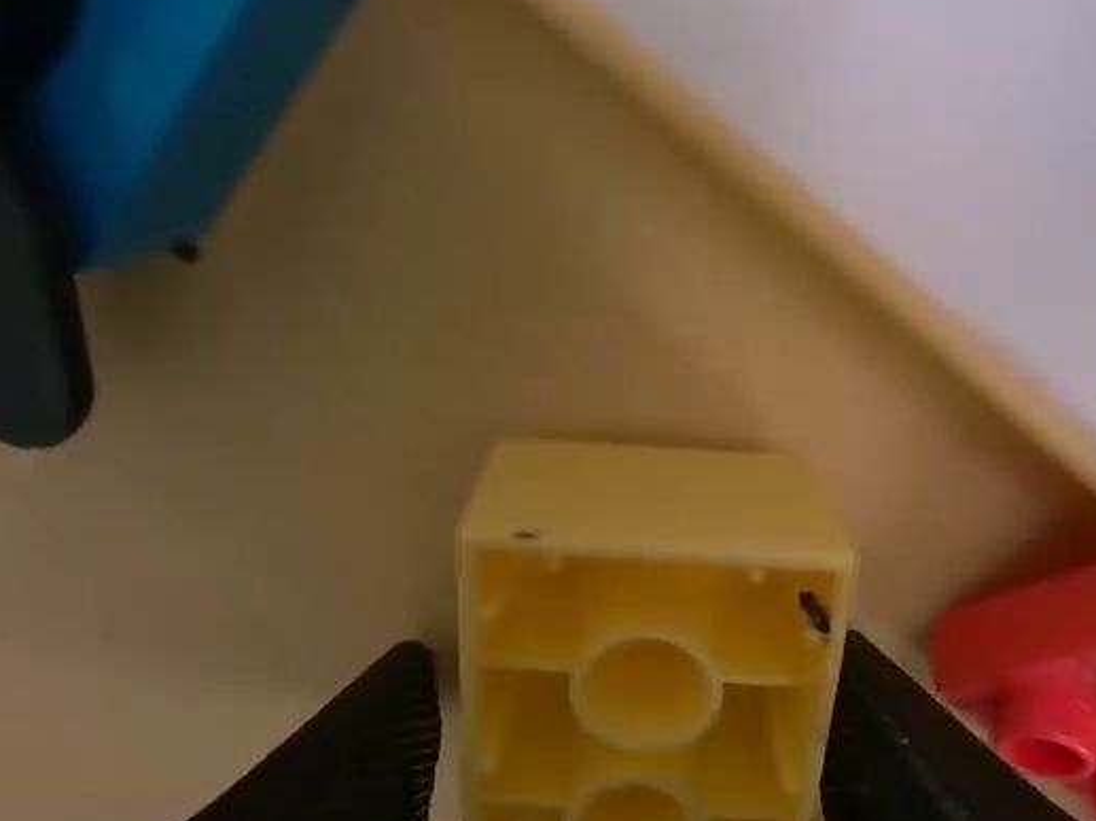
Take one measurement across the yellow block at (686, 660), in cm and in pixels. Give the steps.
True span ≈ 3.3 cm
Edge pixels: (458, 660), (840, 660)
Span in the image = 840 - 458 = 382 px
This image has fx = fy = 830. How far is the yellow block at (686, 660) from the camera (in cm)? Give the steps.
Depth = focal length · true span / span in the image = 830 · 3.3 / 382 = 7.2 cm
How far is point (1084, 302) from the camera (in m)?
0.086
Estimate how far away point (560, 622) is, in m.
0.072
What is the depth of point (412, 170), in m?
0.081
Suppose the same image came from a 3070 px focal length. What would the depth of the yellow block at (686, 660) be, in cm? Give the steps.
Depth = focal length · true span / span in the image = 3070 · 3.3 / 382 = 26.5 cm
